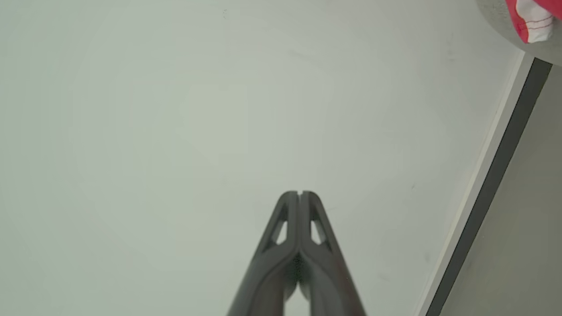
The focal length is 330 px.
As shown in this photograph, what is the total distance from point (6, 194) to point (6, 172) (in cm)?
5.8

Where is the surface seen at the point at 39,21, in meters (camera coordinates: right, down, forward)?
(-0.404, -0.228, 0.574)

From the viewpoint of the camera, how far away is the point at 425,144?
2.168 feet

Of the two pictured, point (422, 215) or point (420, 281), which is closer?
point (422, 215)

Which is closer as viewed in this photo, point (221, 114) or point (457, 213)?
point (221, 114)

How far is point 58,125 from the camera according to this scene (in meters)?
0.653

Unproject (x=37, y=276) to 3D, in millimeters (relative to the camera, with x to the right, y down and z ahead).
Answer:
(-612, 298, 823)

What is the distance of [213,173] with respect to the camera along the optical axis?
696mm

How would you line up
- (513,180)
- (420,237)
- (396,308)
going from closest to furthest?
(513,180) < (420,237) < (396,308)

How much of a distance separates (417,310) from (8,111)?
107.4cm

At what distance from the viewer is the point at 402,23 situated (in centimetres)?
56.5

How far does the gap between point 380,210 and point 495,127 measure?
293mm

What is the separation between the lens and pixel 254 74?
0.608m

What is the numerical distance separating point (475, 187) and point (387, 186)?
0.200 m

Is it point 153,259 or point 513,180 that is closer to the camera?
point 513,180

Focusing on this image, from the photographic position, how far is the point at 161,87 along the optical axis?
2.036 feet

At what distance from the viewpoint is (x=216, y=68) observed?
1.985 ft

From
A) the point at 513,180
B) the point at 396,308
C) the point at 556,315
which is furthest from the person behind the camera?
the point at 396,308

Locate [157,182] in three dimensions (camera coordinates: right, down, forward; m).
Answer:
(-0.261, 0.053, 0.707)

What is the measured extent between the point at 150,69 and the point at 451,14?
0.536 meters

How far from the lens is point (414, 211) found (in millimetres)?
732

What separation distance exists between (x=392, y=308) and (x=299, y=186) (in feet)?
1.607

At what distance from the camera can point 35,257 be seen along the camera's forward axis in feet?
2.605
